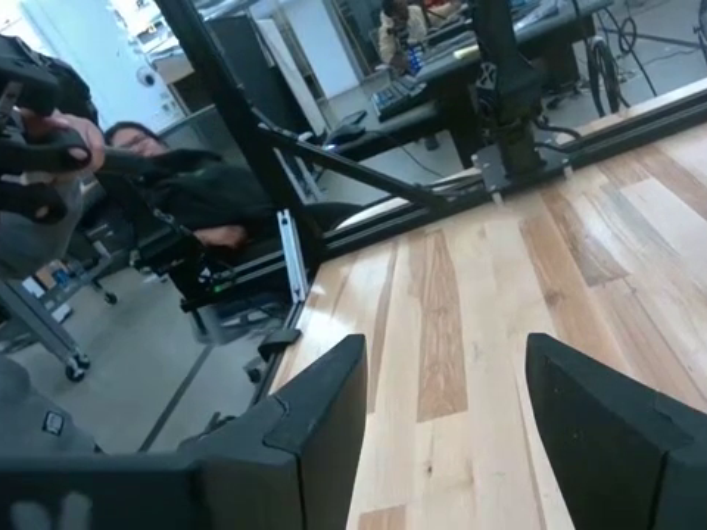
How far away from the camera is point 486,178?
0.70 meters

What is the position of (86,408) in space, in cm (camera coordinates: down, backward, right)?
(79.4, -278.0, -146.8)

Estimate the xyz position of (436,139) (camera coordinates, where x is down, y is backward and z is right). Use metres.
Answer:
(-0.316, -1.190, 0.211)

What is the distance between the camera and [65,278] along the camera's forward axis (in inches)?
153.89

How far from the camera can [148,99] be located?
382.6cm

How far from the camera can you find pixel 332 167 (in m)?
0.71

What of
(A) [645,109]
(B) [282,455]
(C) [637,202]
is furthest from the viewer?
(A) [645,109]

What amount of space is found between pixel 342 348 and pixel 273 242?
79.5 centimetres

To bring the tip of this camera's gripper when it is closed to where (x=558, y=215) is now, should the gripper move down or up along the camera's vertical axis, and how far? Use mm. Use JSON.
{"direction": "up", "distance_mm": 81}

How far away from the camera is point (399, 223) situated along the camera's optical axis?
748mm

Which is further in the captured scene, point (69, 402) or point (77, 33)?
point (77, 33)

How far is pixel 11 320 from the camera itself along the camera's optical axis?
3317mm

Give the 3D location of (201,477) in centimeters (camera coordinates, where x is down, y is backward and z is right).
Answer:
(1.6, -3.8, -1.2)

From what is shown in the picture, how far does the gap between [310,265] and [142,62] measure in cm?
369.5

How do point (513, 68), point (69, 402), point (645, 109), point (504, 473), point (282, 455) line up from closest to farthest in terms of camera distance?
1. point (282, 455)
2. point (504, 473)
3. point (513, 68)
4. point (645, 109)
5. point (69, 402)

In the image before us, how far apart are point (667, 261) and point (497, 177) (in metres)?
0.32

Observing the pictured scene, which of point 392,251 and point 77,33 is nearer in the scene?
point 392,251

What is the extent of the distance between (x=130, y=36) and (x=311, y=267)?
374.8cm

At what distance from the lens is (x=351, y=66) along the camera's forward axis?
14.716ft

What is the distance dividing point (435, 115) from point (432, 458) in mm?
936

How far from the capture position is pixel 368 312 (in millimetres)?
588

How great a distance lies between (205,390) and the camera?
233.8 centimetres

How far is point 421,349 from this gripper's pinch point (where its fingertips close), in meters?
0.38

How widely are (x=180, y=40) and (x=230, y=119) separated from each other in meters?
0.12

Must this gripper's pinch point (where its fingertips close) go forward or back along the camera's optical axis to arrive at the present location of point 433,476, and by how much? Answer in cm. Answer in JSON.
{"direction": "forward", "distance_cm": 23.7}

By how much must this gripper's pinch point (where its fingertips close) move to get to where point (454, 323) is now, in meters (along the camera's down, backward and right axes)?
(0.041, -0.382, 0.084)
